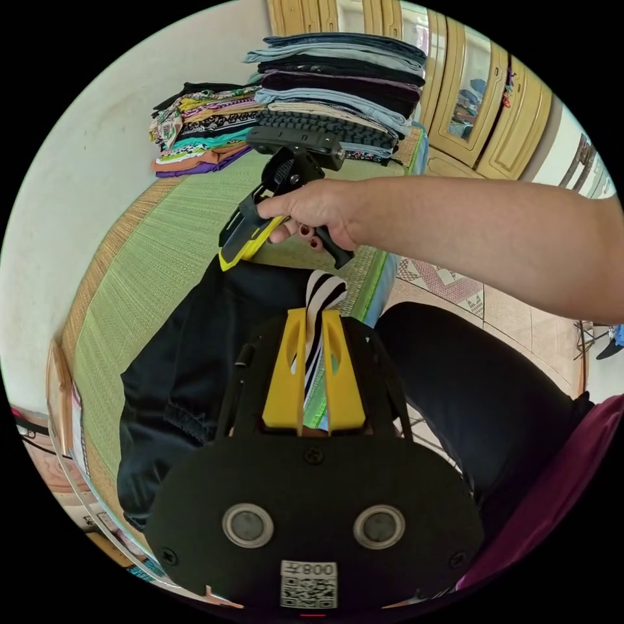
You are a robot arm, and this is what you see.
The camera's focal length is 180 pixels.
(1) what is distance of the surface at x=188, y=228 to the camera
Measure in centimetres.
Solution: 40.4 centimeters or so.
(2) What's the distance from my viewpoint to the surface at x=284, y=408 (centimetres)?
Solution: Close to 6.6 centimeters.
(3) How much deeper does the surface at x=245, y=264 sit in the image than the surface at x=383, y=455 (centimetres)?
Solution: by 26.7 centimeters
